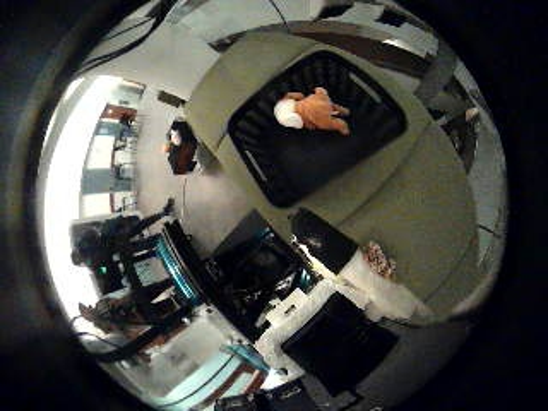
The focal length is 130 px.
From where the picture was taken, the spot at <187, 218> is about 148.3 cm away.
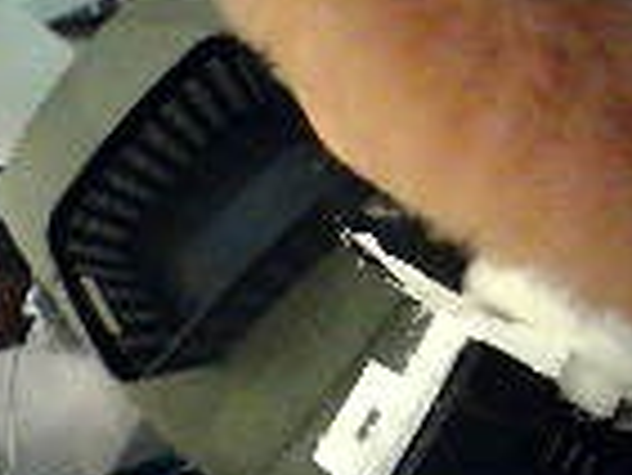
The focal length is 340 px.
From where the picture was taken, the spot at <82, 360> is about 108.9 cm away.
